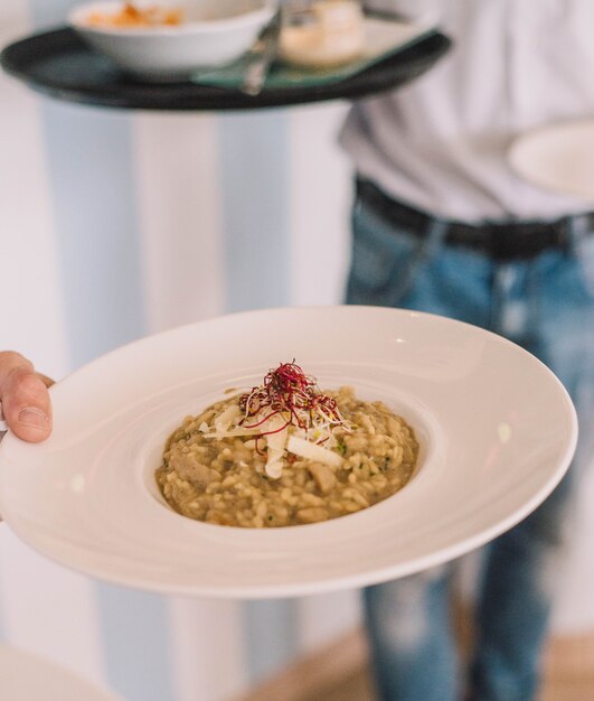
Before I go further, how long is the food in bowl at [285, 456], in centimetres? 13
